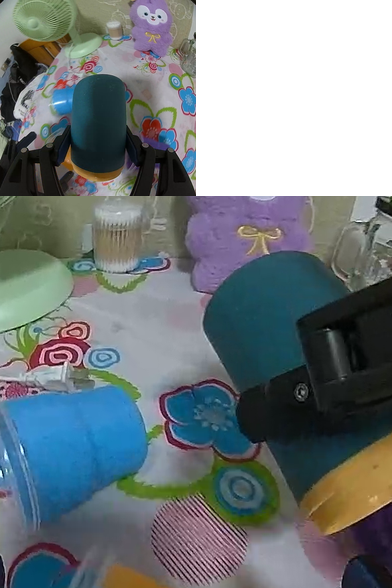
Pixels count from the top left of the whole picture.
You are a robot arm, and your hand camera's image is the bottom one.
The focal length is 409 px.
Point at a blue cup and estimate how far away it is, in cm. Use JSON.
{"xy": [67, 451], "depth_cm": 18.9}
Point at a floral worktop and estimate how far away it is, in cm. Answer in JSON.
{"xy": [200, 540], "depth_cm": 22.1}
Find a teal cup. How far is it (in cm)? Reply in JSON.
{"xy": [268, 315], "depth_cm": 13.9}
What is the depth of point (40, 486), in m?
0.181
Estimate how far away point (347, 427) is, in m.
0.114
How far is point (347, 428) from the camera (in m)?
0.114
